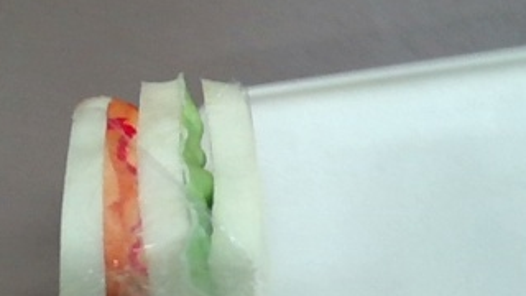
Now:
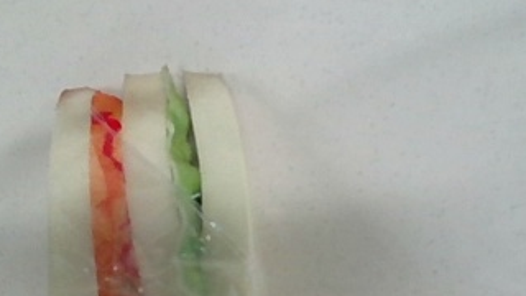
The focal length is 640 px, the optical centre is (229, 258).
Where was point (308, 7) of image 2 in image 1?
[491, 184]
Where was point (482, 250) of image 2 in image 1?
out of view
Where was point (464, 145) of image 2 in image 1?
out of view
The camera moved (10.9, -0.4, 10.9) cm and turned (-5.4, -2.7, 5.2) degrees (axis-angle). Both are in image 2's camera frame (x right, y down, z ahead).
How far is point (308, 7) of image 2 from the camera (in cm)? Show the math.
In image 1: (491, 184)
Lens distortion: small
With the camera's turn undone = (491, 184) rotated by (5.4, 2.7, -5.2) degrees = (521, 94)
Shift in x = 521 - 308 = 213 px
Pixels from centre = 521 - 229 = 292 px
Depth = (focal length * move right - pixels from centre * move ahead) / shift = (640 * 10.9 - 292 * 10.9) / 213 = (6976 - 3182.8) / 213 = 3793.2 / 213 = 17.8 cm
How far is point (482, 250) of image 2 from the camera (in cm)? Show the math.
In image 1: out of view, so can't triangulate
Depth by eye ~ 18.5 cm
